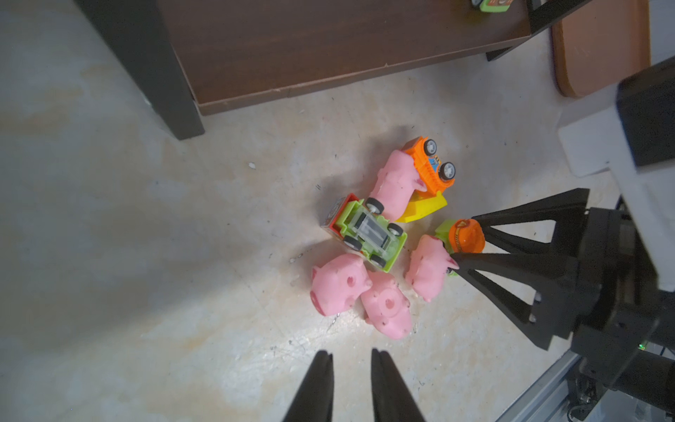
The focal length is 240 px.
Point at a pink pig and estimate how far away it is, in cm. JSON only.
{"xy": [432, 262], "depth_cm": 17.9}
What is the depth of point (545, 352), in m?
0.296
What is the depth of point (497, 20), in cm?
18.4
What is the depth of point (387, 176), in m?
0.159
